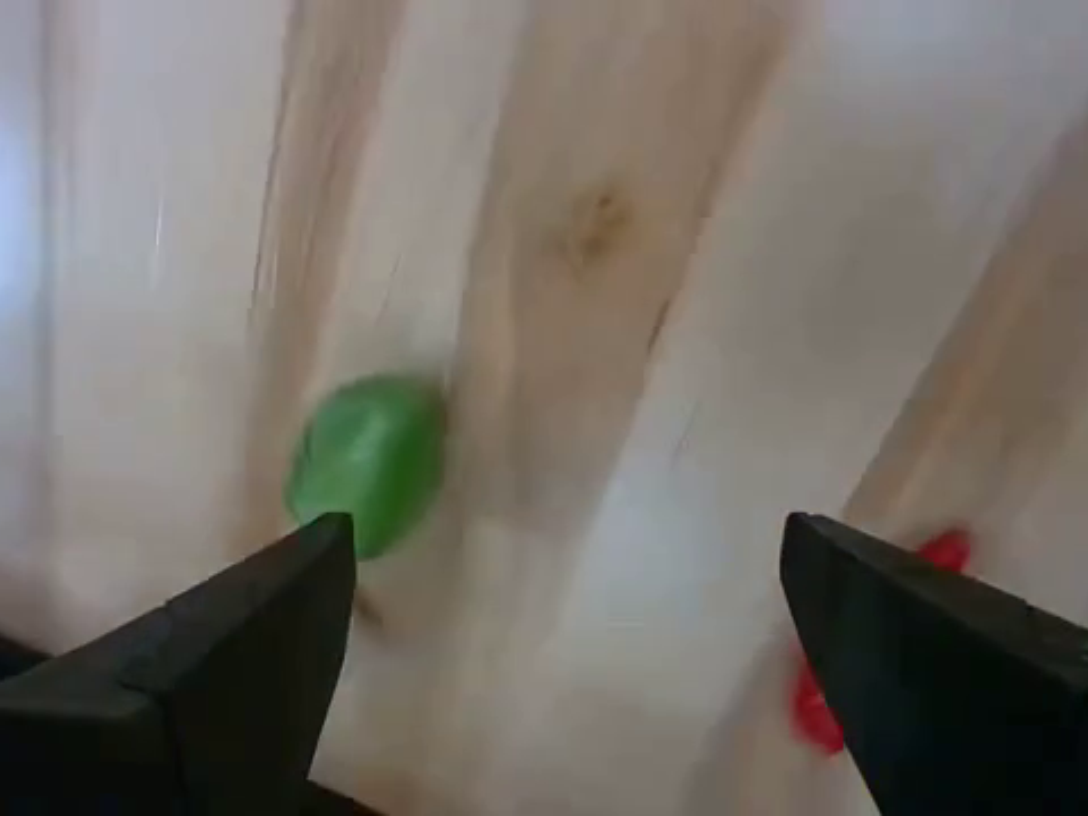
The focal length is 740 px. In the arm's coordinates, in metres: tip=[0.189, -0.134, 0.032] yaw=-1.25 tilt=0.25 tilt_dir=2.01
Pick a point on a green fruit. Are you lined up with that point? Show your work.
Green fruit: at (366, 474)
Where the gripper would land: (609, 429)
Offset right in the image: about -0.045 m
Offset up in the image: about -0.004 m
Image right, in the arm's axes = (cos(yaw), sin(yaw)) = (cos(-1.25), sin(-1.25)) = (0.315, -0.949)
Image up, in the arm's axes = (-sin(yaw), cos(yaw)) = (0.949, 0.315)
Move = offset right * image right + offset up * image up = -0.045 * (0.315, -0.949) + (-0.004) * (0.949, 0.315) = (-0.018, 0.041) m
Target = tip + move = (0.189, -0.134) + (-0.018, 0.041) = (0.171, -0.093) m
Distance to move = sqrt((-0.018)^2 + 0.041^2) = 0.045 m
Lined up (within 0.02 m)? 0.045 >= 0.02, so no
